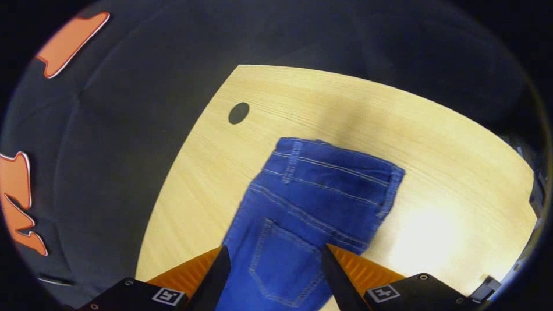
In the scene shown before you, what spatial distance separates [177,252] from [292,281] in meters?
0.318

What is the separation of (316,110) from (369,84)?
104mm

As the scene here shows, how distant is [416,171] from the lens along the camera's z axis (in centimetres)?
18.5

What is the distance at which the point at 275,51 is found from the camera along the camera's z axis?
501mm

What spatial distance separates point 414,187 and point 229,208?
0.288m

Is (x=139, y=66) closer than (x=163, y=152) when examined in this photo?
Yes

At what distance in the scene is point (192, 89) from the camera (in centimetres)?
39.0

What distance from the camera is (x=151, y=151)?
1.284ft

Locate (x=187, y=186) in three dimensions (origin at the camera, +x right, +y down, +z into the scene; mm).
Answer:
(-206, 75, 408)

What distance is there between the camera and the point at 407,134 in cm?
20.8

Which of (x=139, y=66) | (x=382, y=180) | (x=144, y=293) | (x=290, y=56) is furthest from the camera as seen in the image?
(x=290, y=56)

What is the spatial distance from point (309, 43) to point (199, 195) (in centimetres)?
59.4

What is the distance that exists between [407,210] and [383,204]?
0.110ft

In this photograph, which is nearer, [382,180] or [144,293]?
[144,293]

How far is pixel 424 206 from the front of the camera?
6.46 inches

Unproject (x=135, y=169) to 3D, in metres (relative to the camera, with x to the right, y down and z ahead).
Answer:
(-0.339, 0.024, 0.373)

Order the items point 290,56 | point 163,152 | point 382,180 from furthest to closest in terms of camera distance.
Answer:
point 290,56, point 163,152, point 382,180

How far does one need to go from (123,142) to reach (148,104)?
0.108 m

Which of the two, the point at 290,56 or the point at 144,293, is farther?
the point at 290,56

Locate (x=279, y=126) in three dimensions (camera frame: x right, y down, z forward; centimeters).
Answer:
(0.5, -5.7, 32.5)

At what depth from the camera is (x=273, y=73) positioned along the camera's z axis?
0.390 metres

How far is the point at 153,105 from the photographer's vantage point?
331mm

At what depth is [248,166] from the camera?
326mm
